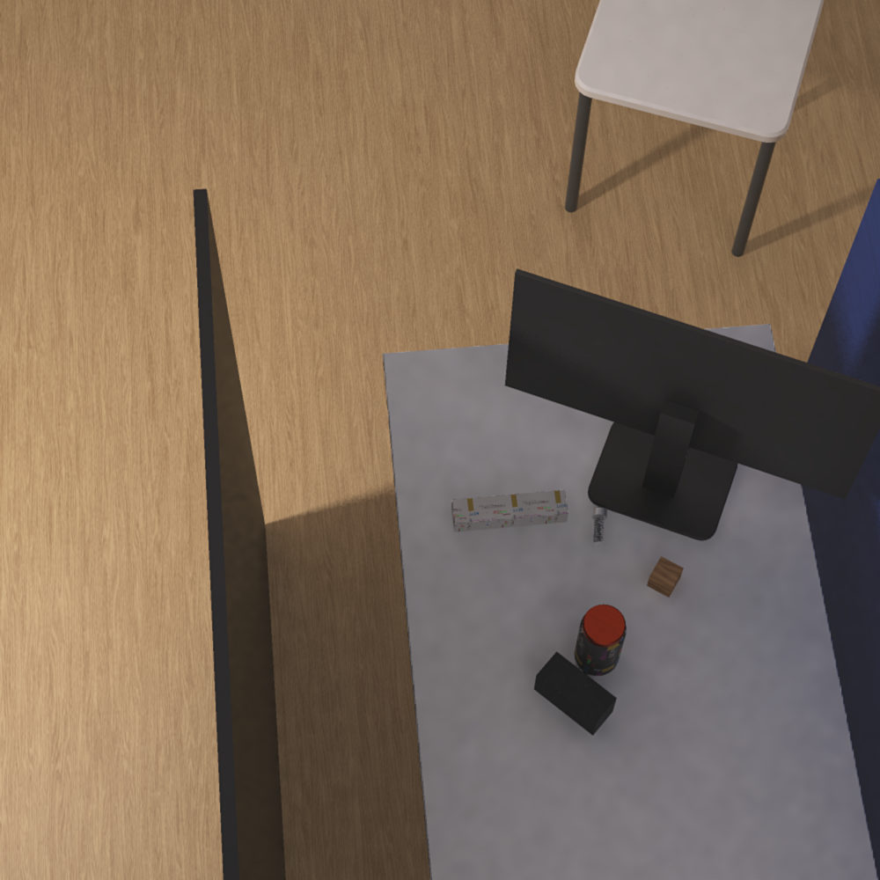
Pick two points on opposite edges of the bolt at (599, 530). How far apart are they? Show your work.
Real size ≈ 6.3 cm
Edges: (599, 507), (599, 545)
Apparent size = 545 - 507 = 38 px
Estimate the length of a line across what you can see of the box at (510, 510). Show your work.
Real size ≈ 18.5 cm
Edges: (453, 516), (566, 505)
Apparent size = sqrt((566 - 453)^2 + (516 - 505)^2) = 114 px
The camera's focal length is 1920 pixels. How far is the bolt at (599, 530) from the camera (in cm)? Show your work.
Depth = focal length * real size / apparent size = 1920 * 6.3 / 38 = 318.3 cm
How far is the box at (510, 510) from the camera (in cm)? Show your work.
Depth = focal length * real size / apparent size = 1920 * 18.5 / 114 = 311.6 cm
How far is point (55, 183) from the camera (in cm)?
427.6
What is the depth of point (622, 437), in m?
3.209
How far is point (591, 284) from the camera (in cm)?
417.7
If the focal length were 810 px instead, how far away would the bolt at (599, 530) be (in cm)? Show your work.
Depth = focal length * real size / apparent size = 810 * 6.3 / 38 = 134.3 cm
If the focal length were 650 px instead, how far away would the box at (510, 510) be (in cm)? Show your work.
Depth = focal length * real size / apparent size = 650 * 18.5 / 114 = 105.5 cm
